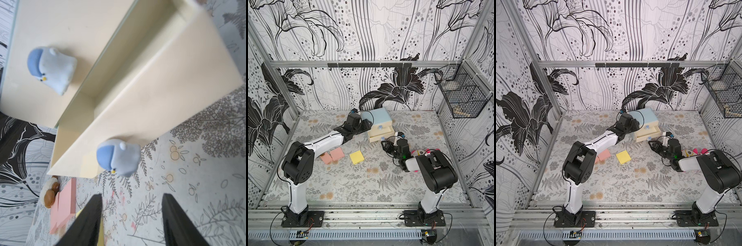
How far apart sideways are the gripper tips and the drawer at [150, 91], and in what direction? Maybe 10 mm to the right.
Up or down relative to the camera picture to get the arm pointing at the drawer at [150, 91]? Shift up.
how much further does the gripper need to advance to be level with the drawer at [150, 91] About 18 mm along the axis.
